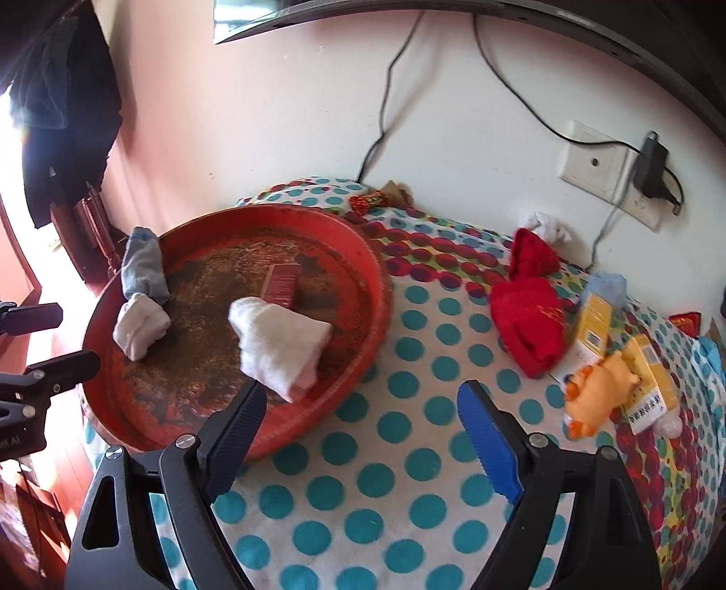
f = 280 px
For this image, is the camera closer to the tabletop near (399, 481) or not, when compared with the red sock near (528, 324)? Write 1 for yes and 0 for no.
1
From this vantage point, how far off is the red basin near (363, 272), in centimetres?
28.3 centimetres
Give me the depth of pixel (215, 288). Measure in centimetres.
27.8 centimetres
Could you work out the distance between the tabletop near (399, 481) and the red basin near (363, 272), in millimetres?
197 millimetres
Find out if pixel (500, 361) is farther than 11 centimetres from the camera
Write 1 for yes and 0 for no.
1
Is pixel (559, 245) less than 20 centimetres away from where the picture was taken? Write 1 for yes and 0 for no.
0
